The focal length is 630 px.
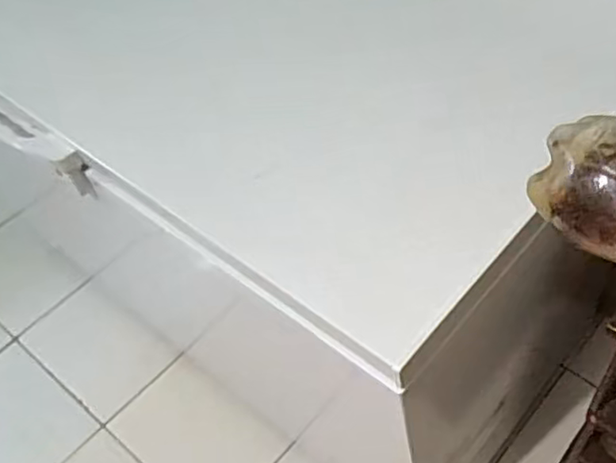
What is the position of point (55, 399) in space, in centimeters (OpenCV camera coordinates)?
(-57.3, 40.0, 155.2)

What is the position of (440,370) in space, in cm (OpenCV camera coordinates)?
(27.2, 28.3, 121.8)

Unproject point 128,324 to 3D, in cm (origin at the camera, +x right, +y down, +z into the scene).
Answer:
(-43.7, 24.5, 167.4)

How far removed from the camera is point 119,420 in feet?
4.95

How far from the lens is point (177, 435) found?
1436 millimetres

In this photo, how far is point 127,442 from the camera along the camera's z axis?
1462mm

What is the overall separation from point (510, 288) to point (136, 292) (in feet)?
3.17

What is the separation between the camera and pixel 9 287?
178.2cm

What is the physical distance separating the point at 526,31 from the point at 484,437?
796 mm

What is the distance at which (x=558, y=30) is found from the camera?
1.02 m

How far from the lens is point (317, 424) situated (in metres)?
1.37

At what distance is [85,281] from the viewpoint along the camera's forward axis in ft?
5.73

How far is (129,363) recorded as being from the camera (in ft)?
5.27

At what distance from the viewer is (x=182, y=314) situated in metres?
1.67
